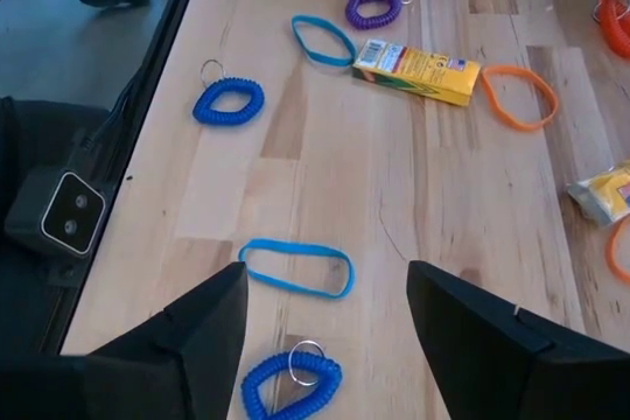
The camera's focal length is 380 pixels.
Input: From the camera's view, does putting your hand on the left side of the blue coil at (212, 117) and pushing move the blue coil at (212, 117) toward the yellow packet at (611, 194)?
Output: yes
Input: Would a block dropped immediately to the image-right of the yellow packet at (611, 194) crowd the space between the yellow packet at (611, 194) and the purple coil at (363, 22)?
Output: no
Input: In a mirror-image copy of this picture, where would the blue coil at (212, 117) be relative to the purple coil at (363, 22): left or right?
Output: right
